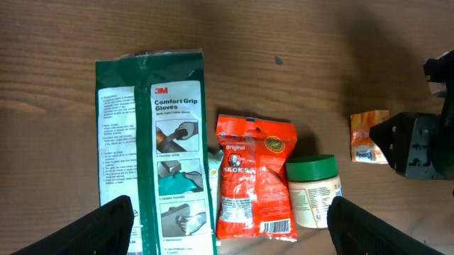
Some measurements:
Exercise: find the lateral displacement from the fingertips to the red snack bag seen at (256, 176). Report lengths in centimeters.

3.5 cm right

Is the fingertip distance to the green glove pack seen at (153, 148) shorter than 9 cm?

nope

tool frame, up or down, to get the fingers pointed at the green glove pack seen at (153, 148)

down

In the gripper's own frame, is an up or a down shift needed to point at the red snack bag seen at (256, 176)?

down

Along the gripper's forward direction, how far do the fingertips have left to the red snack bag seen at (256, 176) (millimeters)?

163 mm

